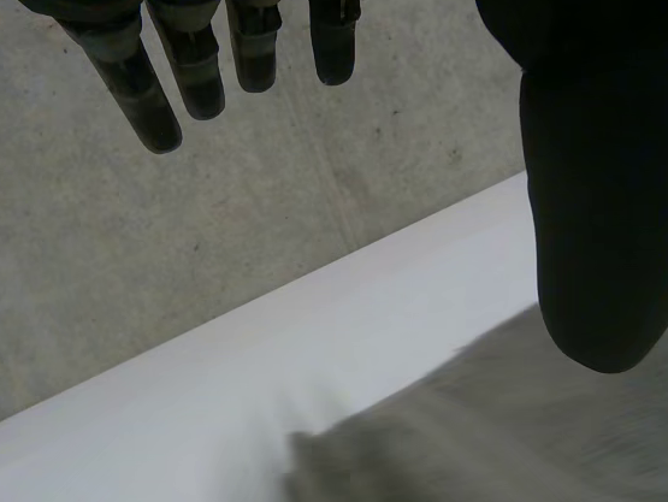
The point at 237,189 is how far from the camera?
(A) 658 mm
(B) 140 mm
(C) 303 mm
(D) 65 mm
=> A
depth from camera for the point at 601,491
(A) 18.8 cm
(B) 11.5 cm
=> A
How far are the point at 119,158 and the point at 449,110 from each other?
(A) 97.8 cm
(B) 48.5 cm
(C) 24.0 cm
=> B
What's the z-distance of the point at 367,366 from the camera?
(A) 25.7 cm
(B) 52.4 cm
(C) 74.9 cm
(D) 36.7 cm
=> D
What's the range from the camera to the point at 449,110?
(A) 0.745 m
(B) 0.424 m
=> A
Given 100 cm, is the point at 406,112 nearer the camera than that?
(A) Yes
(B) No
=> A
